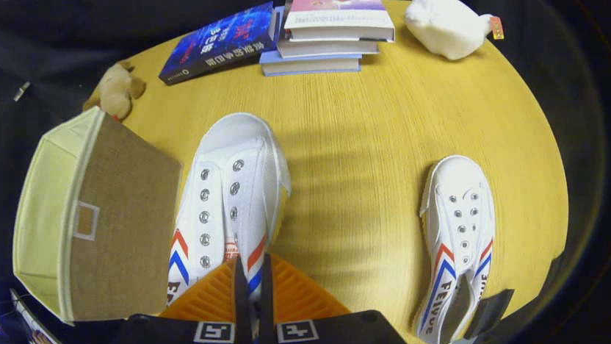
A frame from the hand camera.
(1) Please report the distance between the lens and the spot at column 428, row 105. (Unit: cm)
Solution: Approximately 30.9 centimeters.
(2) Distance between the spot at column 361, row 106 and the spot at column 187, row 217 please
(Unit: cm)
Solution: Close to 28.0 centimeters.
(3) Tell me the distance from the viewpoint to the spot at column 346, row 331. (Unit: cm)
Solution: Maybe 6.5 centimeters.
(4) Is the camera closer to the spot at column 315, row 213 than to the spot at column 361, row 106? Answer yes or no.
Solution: yes
